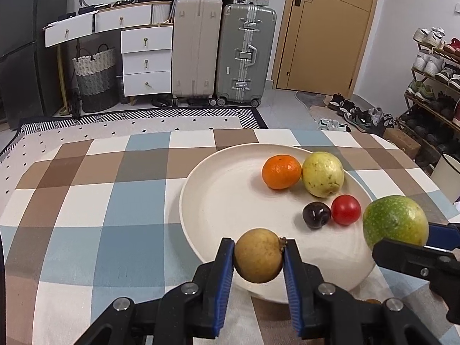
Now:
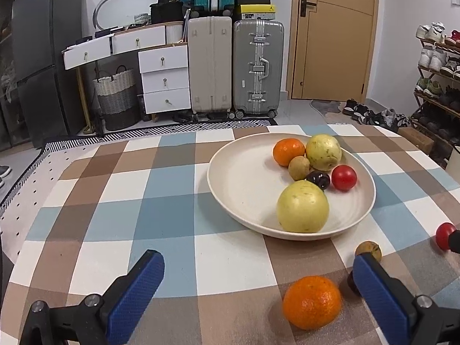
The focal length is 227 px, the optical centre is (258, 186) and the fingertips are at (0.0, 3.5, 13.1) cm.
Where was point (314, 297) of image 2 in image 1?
out of view
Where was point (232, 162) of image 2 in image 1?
[211, 181]
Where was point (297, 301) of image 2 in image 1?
out of view
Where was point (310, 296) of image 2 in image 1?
out of view
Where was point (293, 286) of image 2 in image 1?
out of view
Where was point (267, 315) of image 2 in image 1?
out of view
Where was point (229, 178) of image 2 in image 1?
[208, 202]
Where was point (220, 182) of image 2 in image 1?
[197, 209]
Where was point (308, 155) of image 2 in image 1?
[306, 179]
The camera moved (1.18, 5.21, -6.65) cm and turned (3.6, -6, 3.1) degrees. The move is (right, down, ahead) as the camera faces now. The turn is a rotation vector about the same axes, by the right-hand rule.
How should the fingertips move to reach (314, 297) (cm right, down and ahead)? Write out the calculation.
Same point in image 1: out of view, so can't triangulate
Depth: about 15.7 cm
Right of the camera: about 4.3 cm
Down from the camera: about 8.7 cm
From the fingertips = (right, down, depth) - fingertips = (4.3, 8.7, 15.7) - (0.0, 3.5, 13.1) = (4.3, 5.2, 2.6) cm
If I closed now, would that point be between the fingertips? no
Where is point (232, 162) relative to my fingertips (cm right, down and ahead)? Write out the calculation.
Same point in image 1: (211, 181)
Lens distortion: small
With the camera's turn undone = (211, 181) rotated by (-3.6, 6, -3.1) degrees = (236, 197)
Parallax in y = 197 - 162 = 35 px
Pixels from centre = 197 - 186 = 11 px
Depth = (focal length * move down - pixels from centre * move ahead) / parallax = (227 * 5.21 - 11 * (-6.65)) / 35 = (1182.67 - (-73.15)) / 35 = 1255.82 / 35 = 35.9 cm
Right of the camera = (x - centre x) * depth / focal length = (232 - 258) * 35.9 / 227 = -4.1 cm
Down from the camera = (y - centre y) * depth / focal length = (162 - 186) * 35.9 / 227 = -3.8 cm
From the fingertips = (right, down, depth) - fingertips = (-4.1, -3.8, 35.9) - (0.0, 3.5, 13.1) = (-4.1, -7.3, 22.8) cm
If I closed now, would that point be between the fingertips? no
